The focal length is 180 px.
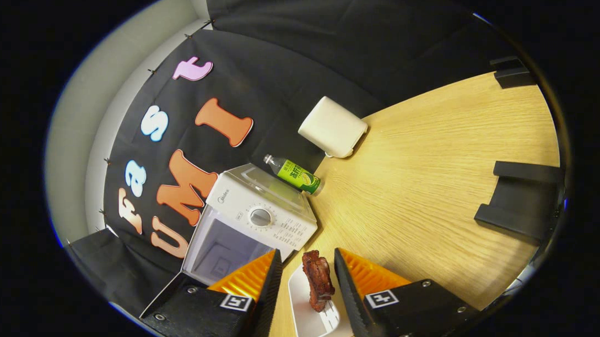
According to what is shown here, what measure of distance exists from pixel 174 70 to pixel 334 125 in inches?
43.85

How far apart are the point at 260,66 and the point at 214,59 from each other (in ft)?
1.088

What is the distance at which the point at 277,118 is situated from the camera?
81.1 centimetres

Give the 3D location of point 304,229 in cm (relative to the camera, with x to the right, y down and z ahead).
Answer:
(0.8, 13.7, 33.2)

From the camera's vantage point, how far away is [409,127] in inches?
9.91

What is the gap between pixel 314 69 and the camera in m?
0.765

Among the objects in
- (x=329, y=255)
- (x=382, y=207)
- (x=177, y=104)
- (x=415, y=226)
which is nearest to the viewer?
(x=415, y=226)

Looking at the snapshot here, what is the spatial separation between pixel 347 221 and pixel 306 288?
0.140 m

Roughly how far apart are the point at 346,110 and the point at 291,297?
1.510 feet

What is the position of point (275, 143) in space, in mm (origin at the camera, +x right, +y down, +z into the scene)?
(-115, -132, 823)

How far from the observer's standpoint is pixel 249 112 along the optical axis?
0.807 m

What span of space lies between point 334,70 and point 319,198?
73.4cm

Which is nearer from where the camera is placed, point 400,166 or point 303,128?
point 400,166

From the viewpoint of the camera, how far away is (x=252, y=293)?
7.3 cm

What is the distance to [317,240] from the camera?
0.328 m

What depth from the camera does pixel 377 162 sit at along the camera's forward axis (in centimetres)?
29.6

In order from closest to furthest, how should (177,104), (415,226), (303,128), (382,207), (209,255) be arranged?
(415,226) → (382,207) → (303,128) → (209,255) → (177,104)

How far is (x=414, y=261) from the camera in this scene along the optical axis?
0.114 meters

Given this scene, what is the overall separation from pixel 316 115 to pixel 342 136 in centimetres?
8.7

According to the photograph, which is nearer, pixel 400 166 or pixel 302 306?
pixel 302 306

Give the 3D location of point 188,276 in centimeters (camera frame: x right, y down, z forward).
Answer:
(-36.3, 38.7, 37.8)

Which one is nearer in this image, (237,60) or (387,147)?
(387,147)

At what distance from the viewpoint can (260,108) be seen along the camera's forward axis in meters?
0.806
